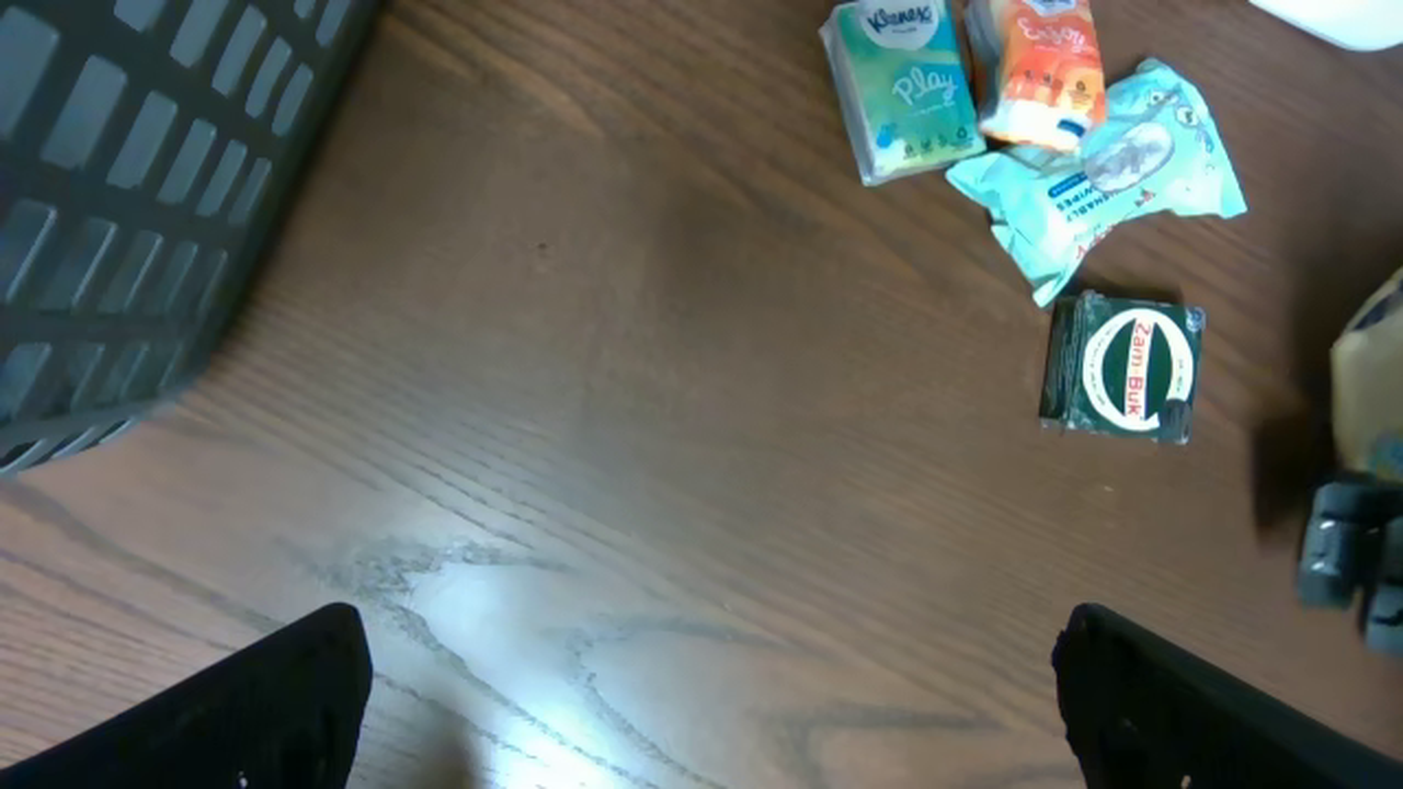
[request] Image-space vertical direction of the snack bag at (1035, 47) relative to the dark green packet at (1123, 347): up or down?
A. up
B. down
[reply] A
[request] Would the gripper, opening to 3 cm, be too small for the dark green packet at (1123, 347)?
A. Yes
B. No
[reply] A
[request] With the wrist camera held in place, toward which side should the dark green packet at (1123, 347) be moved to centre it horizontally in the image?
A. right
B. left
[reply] B
